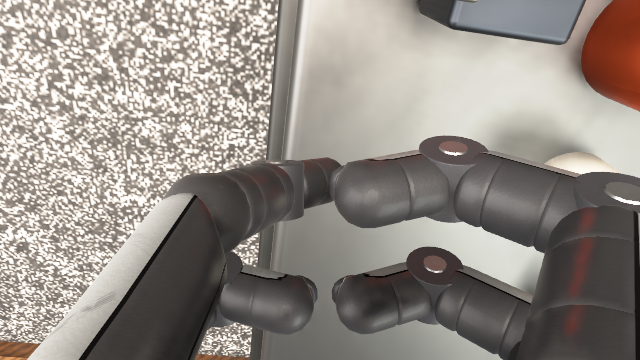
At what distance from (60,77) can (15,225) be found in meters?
0.64

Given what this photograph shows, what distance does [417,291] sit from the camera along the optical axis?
10.6 centimetres

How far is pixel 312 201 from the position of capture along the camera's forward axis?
120 mm

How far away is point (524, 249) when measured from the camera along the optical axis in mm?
484

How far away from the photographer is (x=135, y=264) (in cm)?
5.9

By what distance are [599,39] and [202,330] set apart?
16.21 inches

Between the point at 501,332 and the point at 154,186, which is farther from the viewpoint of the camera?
the point at 154,186

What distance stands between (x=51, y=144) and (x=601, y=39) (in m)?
1.45

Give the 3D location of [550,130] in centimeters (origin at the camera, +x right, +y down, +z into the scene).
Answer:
(24.0, -5.2, 40.3)

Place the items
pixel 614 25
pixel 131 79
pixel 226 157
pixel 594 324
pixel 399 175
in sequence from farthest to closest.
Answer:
1. pixel 226 157
2. pixel 131 79
3. pixel 614 25
4. pixel 399 175
5. pixel 594 324

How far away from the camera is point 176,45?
1114 millimetres

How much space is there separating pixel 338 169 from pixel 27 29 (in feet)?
4.44

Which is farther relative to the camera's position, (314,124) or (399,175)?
(314,124)

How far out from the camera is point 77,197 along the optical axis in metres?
1.36

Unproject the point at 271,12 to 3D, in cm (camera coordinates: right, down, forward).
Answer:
(-13.5, -46.6, 107.7)

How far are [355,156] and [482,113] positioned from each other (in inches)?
5.32

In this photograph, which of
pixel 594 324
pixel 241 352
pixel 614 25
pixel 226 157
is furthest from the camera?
pixel 241 352

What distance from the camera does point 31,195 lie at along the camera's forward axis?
1350mm

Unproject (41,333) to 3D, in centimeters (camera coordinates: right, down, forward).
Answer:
(-122.3, 67.4, 170.0)

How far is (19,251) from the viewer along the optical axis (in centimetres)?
147.1

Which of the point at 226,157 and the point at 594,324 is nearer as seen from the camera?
the point at 594,324

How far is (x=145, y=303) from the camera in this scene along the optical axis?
0.176ft

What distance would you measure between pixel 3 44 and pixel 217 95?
60.4 centimetres
